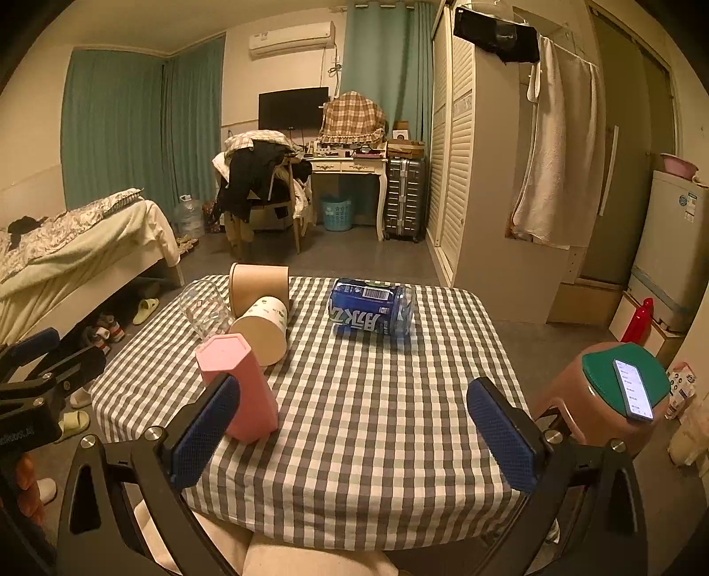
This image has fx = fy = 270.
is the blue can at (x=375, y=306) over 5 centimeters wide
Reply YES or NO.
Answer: YES.
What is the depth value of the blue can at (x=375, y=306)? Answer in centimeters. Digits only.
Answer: 34.7
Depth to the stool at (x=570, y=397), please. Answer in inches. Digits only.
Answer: 14.5
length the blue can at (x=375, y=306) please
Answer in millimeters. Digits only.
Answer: 112
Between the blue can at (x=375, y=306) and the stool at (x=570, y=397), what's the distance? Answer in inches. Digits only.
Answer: 16.3
